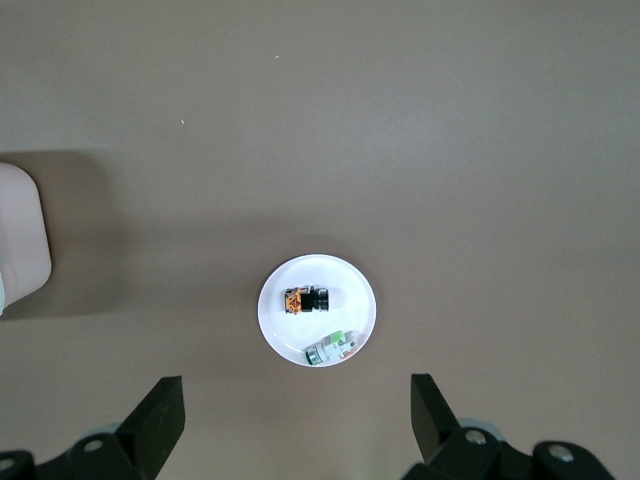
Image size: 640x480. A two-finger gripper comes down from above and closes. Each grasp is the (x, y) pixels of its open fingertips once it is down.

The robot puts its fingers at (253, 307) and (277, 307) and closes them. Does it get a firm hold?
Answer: Yes

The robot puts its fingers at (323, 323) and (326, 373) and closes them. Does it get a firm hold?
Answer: Yes

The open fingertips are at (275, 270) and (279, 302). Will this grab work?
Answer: No

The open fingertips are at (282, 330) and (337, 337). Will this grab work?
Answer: No

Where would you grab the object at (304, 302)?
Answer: [[303, 278], [311, 315]]

